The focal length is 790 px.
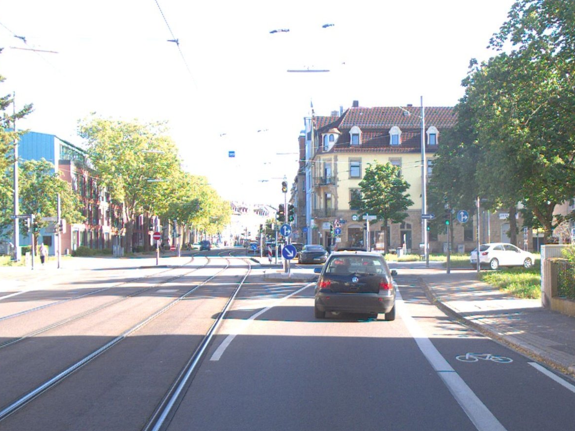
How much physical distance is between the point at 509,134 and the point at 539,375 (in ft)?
53.2

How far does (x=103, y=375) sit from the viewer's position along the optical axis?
952 centimetres

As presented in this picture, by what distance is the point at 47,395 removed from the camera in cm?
825

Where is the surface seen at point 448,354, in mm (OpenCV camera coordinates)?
(2291, 1898, 11141)

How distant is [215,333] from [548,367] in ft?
20.6

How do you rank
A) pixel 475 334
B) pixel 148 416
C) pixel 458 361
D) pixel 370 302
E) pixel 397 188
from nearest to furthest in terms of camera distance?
pixel 148 416
pixel 458 361
pixel 475 334
pixel 370 302
pixel 397 188

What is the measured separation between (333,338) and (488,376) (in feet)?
13.4

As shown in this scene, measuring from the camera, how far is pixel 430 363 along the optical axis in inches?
406

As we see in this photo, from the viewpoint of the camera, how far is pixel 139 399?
309 inches

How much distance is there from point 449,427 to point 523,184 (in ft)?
67.3

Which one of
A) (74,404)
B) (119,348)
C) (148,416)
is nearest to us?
(148,416)

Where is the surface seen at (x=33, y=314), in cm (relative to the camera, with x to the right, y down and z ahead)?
(-563, 210, 1803)

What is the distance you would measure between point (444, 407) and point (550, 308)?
1067 cm

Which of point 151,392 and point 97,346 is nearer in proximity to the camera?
point 151,392

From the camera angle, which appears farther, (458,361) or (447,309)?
(447,309)

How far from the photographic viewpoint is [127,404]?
7.65 meters

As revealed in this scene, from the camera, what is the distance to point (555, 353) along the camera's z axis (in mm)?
10799

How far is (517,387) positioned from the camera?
28.3 feet

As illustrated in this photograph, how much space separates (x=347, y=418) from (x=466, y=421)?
1.05m

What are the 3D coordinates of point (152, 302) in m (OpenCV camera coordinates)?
(-3.56, 2.19, 21.26)

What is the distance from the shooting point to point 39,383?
9042 mm

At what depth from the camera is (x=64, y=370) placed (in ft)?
32.6

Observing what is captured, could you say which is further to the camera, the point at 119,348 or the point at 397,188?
the point at 397,188
